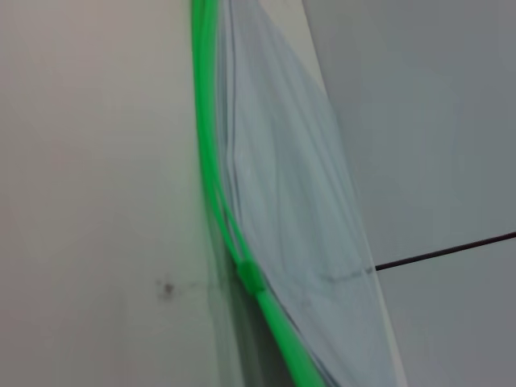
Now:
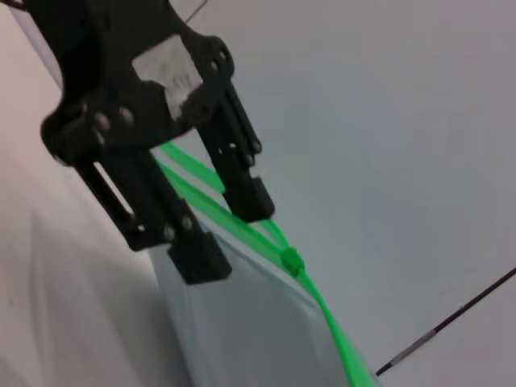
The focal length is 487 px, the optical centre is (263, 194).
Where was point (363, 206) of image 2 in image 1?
out of view
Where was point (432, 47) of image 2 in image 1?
out of view
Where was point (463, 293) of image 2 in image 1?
out of view
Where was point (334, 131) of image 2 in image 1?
out of view
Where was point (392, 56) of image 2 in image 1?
out of view
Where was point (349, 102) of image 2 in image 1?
out of view
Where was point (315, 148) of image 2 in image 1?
out of view
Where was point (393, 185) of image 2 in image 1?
out of view
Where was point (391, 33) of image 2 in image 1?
out of view
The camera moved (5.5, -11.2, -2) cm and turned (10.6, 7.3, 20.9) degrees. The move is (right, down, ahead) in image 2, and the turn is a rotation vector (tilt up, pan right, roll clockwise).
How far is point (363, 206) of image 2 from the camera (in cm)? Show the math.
In image 1: out of view, so can't triangulate
Estimated depth ≈ 45.8 cm
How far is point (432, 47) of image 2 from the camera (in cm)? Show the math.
In image 1: out of view, so can't triangulate
Estimated depth ≈ 45.7 cm
